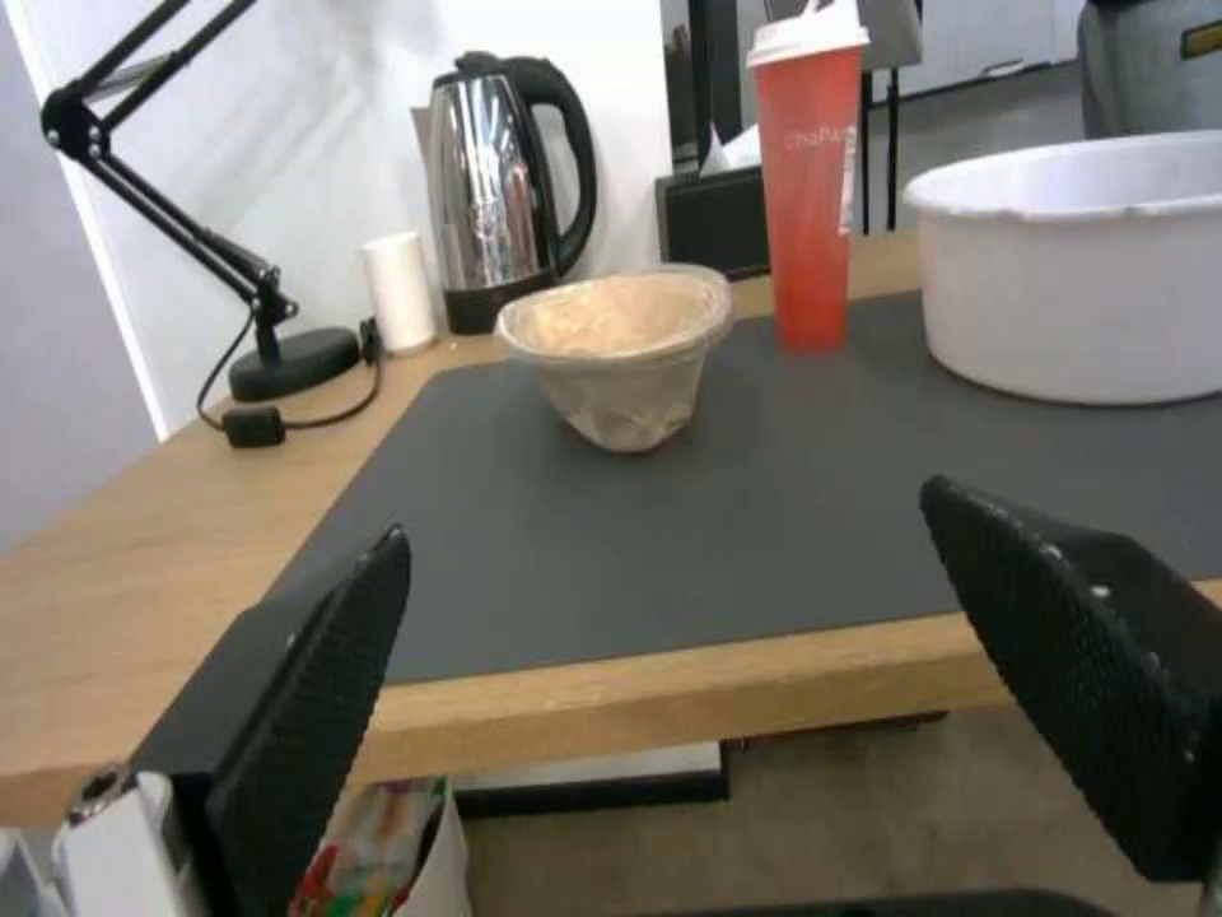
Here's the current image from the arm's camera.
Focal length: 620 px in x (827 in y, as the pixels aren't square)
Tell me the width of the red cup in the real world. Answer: Approximately 2.6 inches.
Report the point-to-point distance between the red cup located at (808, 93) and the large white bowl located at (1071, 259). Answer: Around 7.6 inches.
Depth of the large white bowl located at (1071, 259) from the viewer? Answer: Approximately 13.2 inches.
